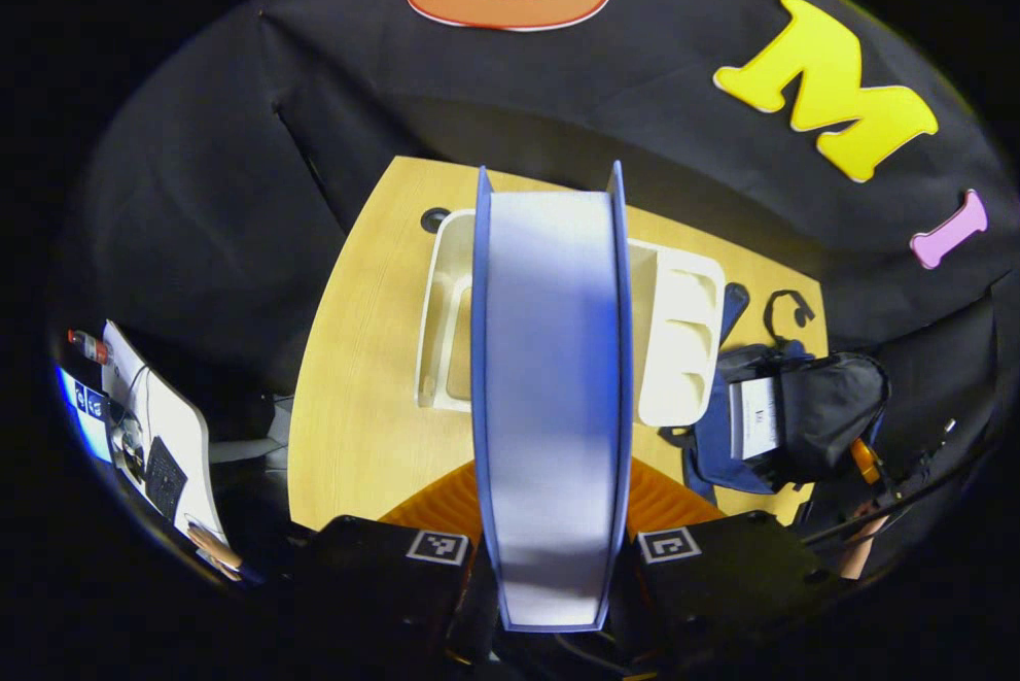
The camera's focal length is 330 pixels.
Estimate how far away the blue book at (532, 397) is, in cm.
9.4
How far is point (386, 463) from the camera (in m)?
0.398
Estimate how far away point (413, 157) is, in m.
0.539
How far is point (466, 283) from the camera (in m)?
0.486
